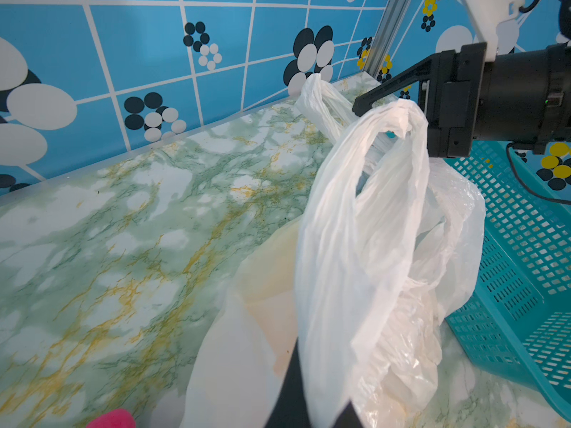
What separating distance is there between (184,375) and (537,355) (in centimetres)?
40.0

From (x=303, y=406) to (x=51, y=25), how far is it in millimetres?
382

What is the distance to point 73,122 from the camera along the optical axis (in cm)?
33.2

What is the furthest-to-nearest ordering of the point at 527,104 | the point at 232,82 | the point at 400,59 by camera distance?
the point at 400,59 → the point at 232,82 → the point at 527,104

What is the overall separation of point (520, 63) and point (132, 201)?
40.8cm

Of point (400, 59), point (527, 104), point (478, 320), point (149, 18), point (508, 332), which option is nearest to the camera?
point (527, 104)

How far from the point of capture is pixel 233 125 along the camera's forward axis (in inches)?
17.02

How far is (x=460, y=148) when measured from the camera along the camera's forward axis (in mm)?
145

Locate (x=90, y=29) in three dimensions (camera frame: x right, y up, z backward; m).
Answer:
(-0.212, 0.189, -0.277)

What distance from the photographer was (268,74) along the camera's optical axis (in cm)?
46.0

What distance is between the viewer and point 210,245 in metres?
0.324

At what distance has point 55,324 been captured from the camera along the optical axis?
0.875 ft

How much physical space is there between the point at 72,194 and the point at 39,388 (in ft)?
0.635

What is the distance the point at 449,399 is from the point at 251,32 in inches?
21.61

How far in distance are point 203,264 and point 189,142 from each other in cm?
19.6

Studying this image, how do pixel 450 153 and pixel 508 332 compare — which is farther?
pixel 508 332

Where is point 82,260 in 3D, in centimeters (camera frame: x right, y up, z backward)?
(-22.2, -4.6, -29.7)

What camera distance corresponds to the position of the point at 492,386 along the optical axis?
284mm

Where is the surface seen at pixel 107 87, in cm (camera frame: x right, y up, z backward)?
(-22.6, 15.3, -32.5)

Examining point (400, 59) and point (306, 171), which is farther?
point (400, 59)

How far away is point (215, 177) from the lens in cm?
37.4

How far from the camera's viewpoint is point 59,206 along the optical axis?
0.322 meters

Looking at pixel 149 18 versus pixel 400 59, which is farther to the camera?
pixel 400 59
